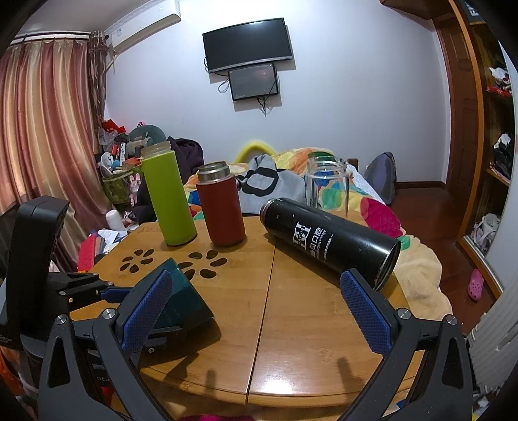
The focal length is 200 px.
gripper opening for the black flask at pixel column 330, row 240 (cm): 5.8
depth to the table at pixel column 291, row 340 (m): 0.157
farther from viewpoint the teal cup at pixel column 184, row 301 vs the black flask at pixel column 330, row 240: black flask
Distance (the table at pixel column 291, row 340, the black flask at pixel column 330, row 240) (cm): 11.2
